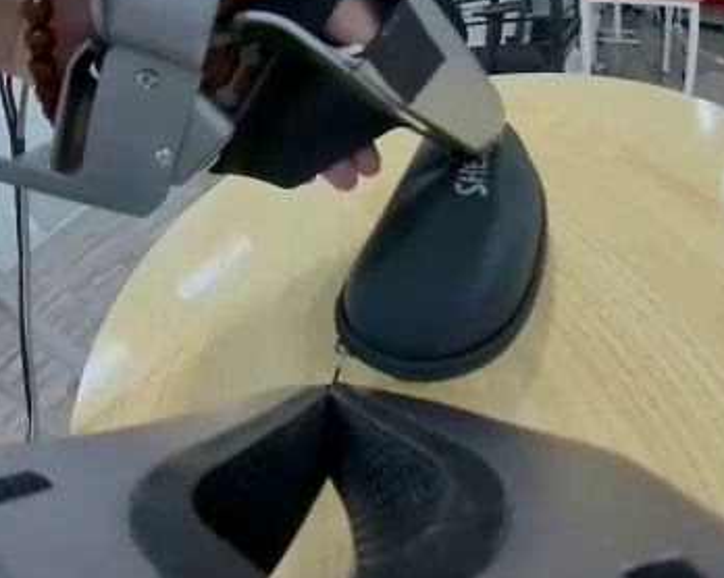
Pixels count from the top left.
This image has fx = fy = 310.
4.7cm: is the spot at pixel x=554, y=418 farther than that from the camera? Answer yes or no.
yes
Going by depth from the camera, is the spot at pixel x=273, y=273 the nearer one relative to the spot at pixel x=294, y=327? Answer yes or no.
no
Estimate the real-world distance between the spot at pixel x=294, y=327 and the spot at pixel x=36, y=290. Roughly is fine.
326cm
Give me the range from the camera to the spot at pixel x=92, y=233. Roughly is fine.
239cm
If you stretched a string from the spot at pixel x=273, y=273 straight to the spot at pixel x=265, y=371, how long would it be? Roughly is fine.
7cm
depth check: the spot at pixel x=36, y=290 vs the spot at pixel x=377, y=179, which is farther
the spot at pixel x=36, y=290
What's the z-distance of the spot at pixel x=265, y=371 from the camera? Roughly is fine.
16cm
